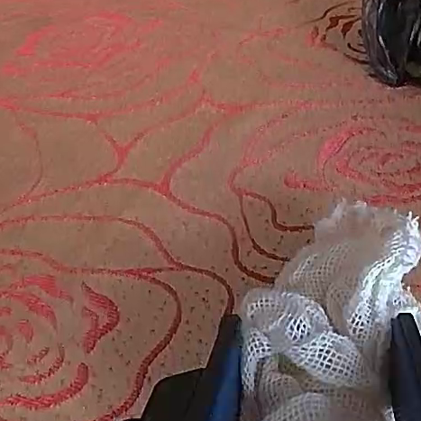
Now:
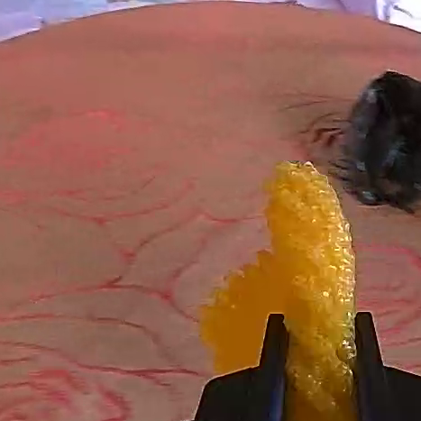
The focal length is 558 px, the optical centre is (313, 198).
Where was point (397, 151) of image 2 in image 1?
[420, 27]
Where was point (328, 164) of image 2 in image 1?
[345, 49]
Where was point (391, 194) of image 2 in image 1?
[416, 75]
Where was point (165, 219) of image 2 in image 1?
[166, 111]
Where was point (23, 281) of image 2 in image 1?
[9, 186]
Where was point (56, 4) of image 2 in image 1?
out of view
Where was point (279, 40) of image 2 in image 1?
out of view
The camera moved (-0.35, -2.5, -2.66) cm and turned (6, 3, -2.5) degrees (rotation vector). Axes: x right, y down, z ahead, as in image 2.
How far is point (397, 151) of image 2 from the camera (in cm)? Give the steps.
In image 1: (420, 27)
Lens distortion: too large to triangulate
Depth by eye ≈ 25.3 cm
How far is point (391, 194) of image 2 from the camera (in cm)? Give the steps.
In image 1: (416, 75)
Lens distortion: too large to triangulate
Depth by eye ≈ 26.1 cm
